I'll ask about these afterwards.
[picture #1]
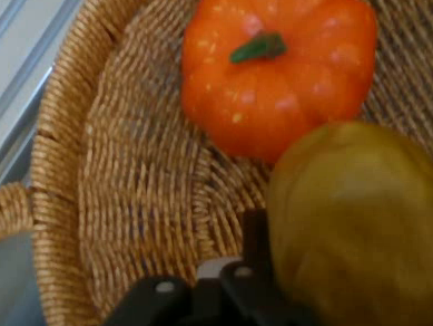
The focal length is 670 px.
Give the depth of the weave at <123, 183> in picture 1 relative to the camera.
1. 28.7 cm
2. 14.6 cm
1. 28.7 cm
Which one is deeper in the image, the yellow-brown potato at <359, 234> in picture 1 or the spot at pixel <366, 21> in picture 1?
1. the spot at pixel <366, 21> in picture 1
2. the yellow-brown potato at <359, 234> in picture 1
1. the spot at pixel <366, 21> in picture 1
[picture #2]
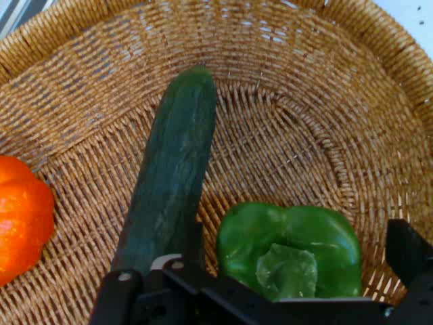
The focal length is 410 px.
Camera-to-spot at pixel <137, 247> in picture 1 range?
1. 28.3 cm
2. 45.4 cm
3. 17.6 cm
1. 28.3 cm
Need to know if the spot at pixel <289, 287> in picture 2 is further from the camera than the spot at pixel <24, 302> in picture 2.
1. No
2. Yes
1. No
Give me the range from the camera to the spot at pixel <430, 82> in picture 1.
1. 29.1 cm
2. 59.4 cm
1. 29.1 cm
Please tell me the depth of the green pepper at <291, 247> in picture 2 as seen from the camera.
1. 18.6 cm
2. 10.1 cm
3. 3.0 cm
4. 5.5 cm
1. 18.6 cm
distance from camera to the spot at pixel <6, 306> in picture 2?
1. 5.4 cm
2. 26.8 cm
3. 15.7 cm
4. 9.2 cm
2. 26.8 cm
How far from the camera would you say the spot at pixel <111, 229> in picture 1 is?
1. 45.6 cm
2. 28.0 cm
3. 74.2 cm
2. 28.0 cm
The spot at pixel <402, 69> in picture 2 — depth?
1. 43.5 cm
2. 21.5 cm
2. 21.5 cm
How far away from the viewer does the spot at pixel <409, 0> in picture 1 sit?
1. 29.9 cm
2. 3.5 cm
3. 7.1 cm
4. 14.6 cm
1. 29.9 cm
